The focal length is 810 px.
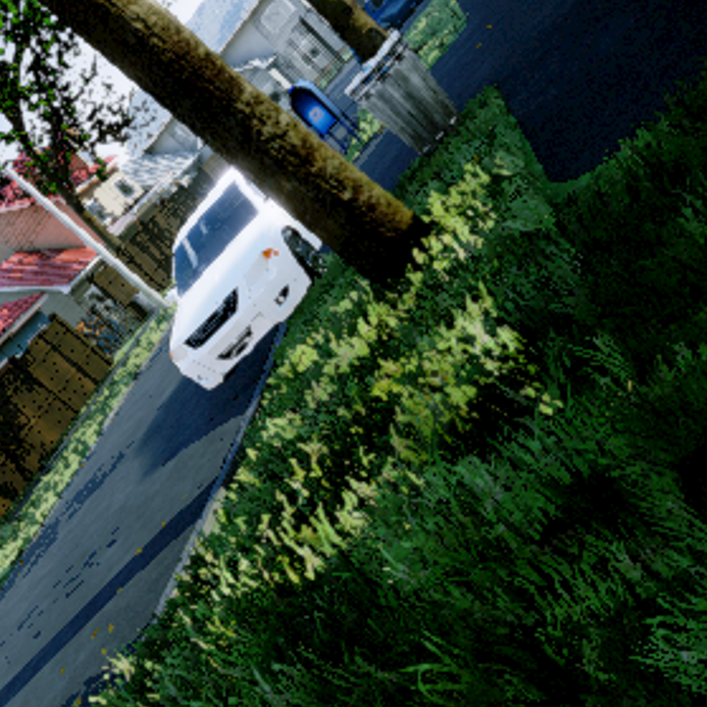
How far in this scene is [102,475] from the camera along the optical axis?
11.5m

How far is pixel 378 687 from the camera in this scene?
2547 millimetres

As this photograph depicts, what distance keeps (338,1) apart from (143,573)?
42.5ft

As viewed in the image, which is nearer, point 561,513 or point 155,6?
point 561,513

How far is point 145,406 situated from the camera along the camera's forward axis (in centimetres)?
1309

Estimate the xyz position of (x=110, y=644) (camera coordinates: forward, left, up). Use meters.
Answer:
(5.34, 1.72, -2.07)

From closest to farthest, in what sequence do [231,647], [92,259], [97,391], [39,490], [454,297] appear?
[231,647] < [454,297] < [39,490] < [97,391] < [92,259]

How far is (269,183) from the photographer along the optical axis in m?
5.35

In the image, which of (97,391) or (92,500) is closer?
(92,500)

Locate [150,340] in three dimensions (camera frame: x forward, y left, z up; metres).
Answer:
(21.35, 5.51, 0.27)

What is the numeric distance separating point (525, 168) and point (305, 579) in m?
3.32

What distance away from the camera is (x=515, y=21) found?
9752mm

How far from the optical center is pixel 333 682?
8.97 feet

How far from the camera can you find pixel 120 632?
17.6ft

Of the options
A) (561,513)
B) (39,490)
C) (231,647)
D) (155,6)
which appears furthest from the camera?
(39,490)

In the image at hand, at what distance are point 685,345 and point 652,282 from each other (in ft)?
1.49

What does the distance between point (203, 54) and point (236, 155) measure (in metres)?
0.61

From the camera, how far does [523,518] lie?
7.99 feet

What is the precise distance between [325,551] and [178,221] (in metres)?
36.7

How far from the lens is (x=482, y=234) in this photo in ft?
15.3

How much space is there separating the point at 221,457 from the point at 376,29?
1177 centimetres

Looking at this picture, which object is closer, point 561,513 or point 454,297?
point 561,513

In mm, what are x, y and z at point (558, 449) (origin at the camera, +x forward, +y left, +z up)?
(2573, -599, -310)
